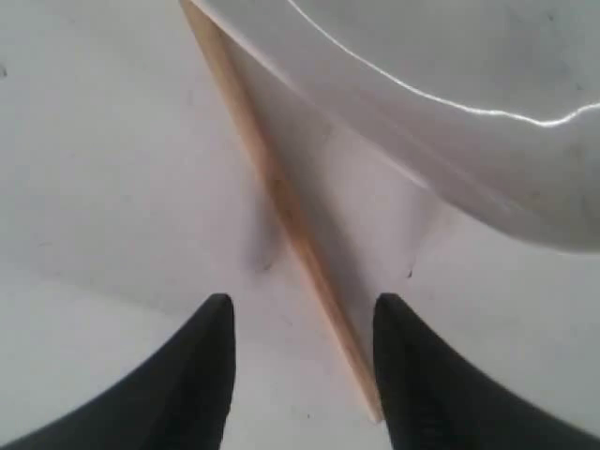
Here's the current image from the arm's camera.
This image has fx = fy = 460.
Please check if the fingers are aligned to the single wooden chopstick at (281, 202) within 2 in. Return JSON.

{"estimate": true}

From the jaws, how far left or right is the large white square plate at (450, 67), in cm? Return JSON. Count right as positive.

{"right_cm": 4.4}

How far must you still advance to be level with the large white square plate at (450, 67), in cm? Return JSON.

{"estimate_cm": 4.5}

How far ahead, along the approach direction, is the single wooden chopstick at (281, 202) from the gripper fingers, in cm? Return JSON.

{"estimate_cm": 2.5}

